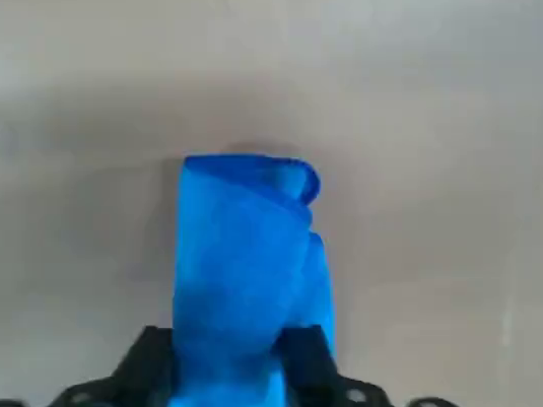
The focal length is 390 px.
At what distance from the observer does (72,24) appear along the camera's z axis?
0.572 ft

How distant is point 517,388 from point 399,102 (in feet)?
0.724

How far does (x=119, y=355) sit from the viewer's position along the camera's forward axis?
9.21 inches

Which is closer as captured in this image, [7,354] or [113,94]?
[113,94]

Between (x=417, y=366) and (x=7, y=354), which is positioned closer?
(x=7, y=354)

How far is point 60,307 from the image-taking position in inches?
8.67

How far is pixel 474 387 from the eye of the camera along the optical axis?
10.53 inches

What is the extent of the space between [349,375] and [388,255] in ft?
0.290

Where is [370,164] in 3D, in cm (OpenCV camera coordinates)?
(5.2, -2.0, 20.8)

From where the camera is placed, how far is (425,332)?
0.248 m

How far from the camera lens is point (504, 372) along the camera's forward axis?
265mm

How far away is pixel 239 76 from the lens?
7.40 inches

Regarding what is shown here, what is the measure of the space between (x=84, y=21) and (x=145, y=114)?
0.153 feet

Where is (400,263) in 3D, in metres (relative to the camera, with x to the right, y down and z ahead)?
(0.075, 0.035, 0.229)

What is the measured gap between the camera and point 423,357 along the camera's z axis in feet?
0.835

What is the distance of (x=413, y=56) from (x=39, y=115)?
182mm

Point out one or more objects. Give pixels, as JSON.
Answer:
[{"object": "blue cloth", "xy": [241, 276]}]

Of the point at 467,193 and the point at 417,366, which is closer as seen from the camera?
the point at 467,193
